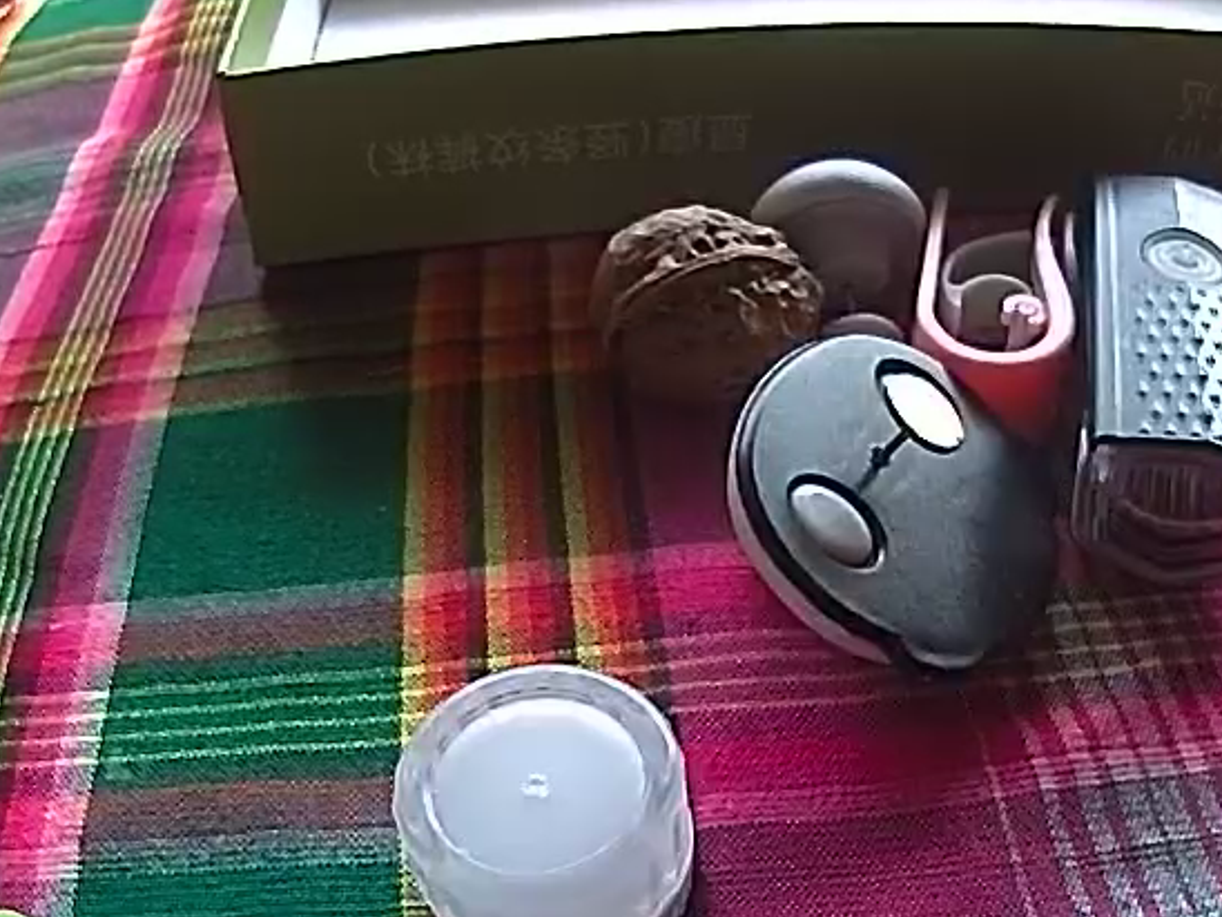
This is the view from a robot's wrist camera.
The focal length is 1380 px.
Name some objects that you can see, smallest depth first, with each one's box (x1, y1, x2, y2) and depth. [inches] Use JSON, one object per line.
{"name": "black round case", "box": [727, 332, 1059, 674], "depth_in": 5.8}
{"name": "pink clip", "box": [912, 190, 1077, 440], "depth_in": 7.1}

